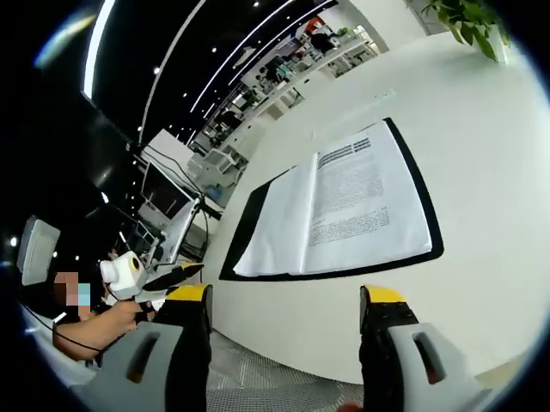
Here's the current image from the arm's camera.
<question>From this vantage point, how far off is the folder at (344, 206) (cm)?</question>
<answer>27.2cm.</answer>
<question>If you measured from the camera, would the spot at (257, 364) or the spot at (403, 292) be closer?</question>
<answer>The spot at (403, 292).</answer>
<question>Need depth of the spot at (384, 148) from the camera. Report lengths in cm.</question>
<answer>27.6cm.</answer>
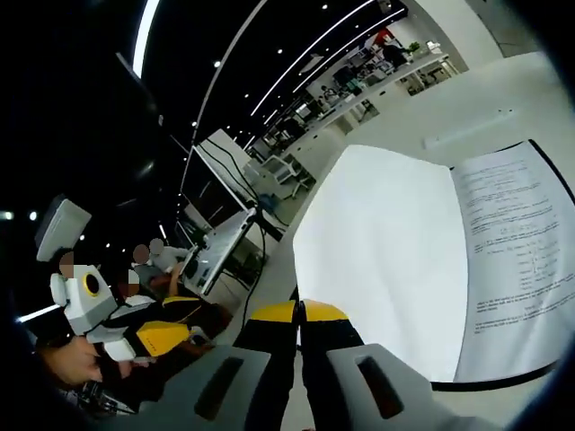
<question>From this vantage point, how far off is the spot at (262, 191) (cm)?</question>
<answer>395.4cm.</answer>
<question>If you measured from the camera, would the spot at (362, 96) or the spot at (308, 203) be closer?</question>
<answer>The spot at (308, 203).</answer>
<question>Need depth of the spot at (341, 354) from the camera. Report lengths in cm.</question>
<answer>5.5cm.</answer>
